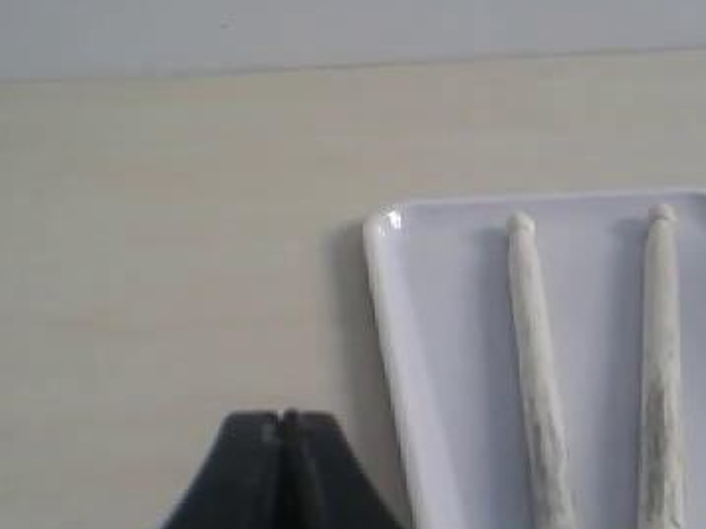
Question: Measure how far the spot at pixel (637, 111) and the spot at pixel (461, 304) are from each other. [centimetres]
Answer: About 23.5cm

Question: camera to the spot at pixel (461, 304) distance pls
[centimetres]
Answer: About 44.7cm

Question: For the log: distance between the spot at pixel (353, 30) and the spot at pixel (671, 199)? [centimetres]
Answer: About 25.0cm

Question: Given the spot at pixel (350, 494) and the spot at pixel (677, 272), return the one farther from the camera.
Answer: The spot at pixel (677, 272)

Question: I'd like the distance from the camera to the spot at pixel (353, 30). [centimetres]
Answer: About 65.9cm

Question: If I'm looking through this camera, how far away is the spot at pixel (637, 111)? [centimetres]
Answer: About 61.2cm

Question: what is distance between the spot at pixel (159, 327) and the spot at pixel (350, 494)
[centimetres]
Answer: About 34.9cm

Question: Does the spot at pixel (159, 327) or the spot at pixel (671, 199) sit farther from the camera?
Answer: The spot at pixel (671, 199)

